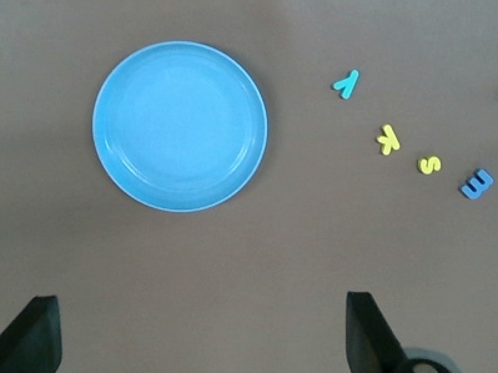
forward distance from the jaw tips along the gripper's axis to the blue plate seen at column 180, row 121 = 16.0 inches
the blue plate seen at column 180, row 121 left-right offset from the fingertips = left 2.2 inches
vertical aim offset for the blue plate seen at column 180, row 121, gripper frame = up 1.0 inches
